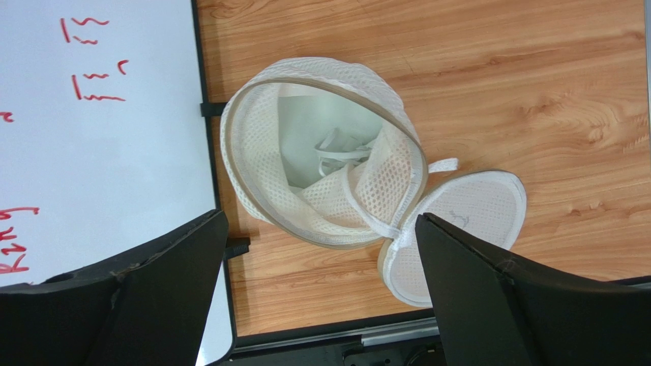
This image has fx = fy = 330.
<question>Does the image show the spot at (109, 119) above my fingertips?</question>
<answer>Yes.</answer>
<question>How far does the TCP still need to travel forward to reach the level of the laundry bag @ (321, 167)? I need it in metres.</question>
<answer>Roughly 0.147 metres.</answer>
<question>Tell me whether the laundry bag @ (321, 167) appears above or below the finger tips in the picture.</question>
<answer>Above.</answer>
